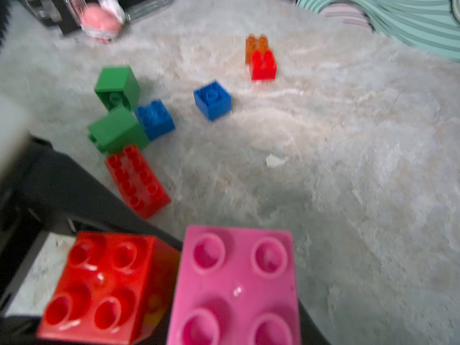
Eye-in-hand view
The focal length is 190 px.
Operator: Tell me the actual length of the long red brick near (137, 182).
1: 4.2 inches
2: 2.8 inches
Robot: 2: 2.8 inches
